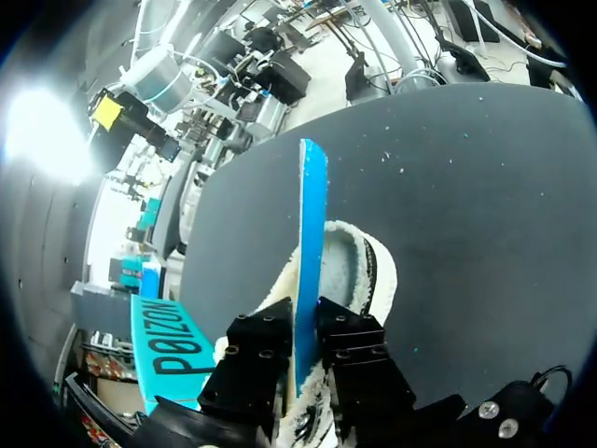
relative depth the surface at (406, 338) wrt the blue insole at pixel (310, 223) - 3.4 centimeters.
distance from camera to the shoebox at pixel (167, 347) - 22.2 centimeters.
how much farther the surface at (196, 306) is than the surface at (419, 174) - 22.7 centimeters.
